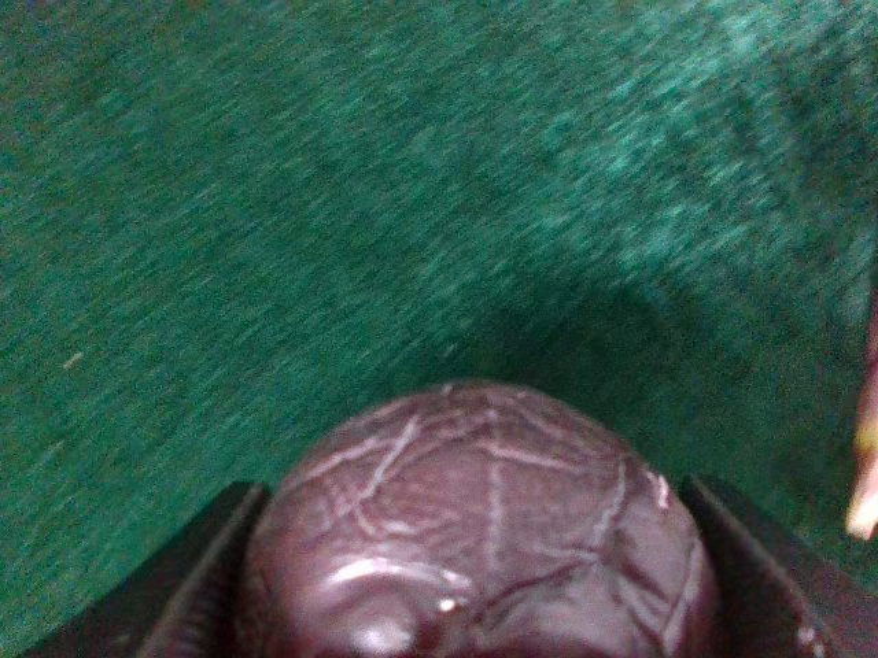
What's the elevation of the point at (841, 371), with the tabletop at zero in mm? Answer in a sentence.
Measured up from the tabletop, the point at (841, 371) is at 0 mm.

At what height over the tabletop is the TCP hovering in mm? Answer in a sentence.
The tool tip's height over the tabletop is 80 mm.

